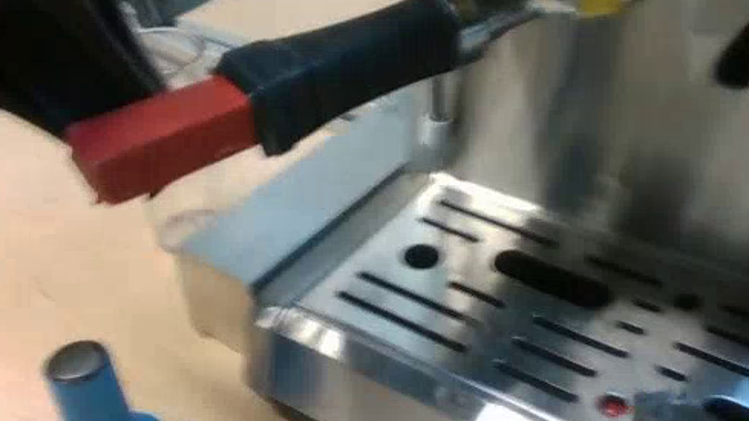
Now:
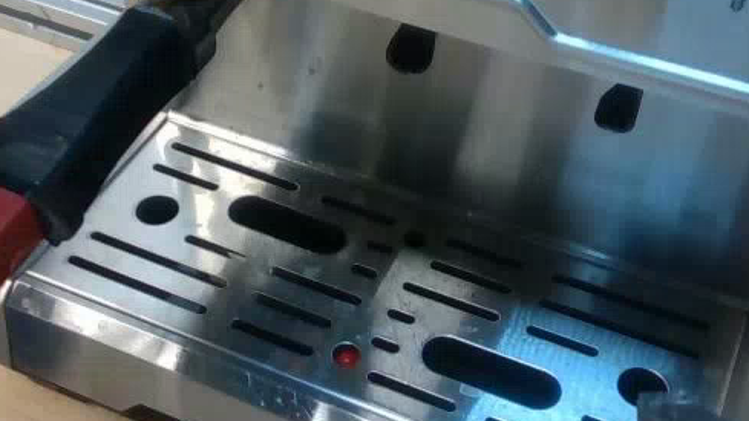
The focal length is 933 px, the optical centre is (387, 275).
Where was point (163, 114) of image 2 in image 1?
[431, 171]
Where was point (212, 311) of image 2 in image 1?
[471, 351]
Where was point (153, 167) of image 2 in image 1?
[420, 219]
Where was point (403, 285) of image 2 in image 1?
[675, 344]
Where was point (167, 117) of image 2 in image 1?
[435, 177]
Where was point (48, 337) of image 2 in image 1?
[310, 364]
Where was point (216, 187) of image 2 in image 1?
[480, 240]
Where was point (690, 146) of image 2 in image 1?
out of view
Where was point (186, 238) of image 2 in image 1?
[448, 283]
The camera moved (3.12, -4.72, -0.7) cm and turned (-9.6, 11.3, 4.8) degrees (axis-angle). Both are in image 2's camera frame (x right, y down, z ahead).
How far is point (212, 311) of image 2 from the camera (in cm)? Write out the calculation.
Same point in image 1: (471, 351)
Lens distortion: small
With the camera's turn undone = (471, 351) rotated by (9.6, -11.3, -4.8) degrees = (286, 194)
Shift in y = 194 − 311 = -117 px
Pixels from centre = 194 − 275 = -81 px
Depth = (focal length × move down − pixels from centre × move ahead) / shift = (933 × (-4.72) − (-81) × (-0.7)) / (-117) = (-4403.76 − 56.7) / (-117) = -4460.46 / (-117) = 38.1 cm
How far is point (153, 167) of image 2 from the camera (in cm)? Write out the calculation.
Same point in image 1: (420, 219)
Lens distortion: small
With the camera's turn undone = (420, 219) rotated by (9.6, -11.3, -4.8) degrees = (221, 62)
Shift in y = 62 − 167 = -105 px
Pixels from centre = 62 − 275 = -213 px
Depth = (focal length × move down − pixels from centre × move ahead) / shift = (933 × (-4.72) − (-213) × (-0.7)) / (-105) = (-4403.76 − 149.1) / (-105) = -4552.86 / (-105) = 43.4 cm
